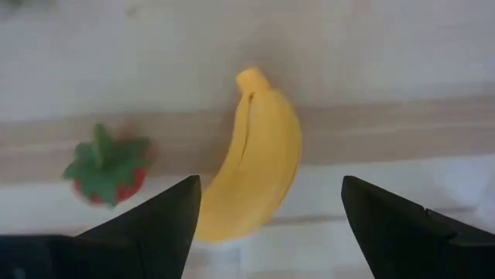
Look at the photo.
how much do we shift the wrist sideways to center the fingers on the strawberry
[metres] Roughly is fine.
Answer: 0.07 m to the left
Check the distance from my fingertips to the banana. [metres] Roughly is fine.
Answer: 0.01 m
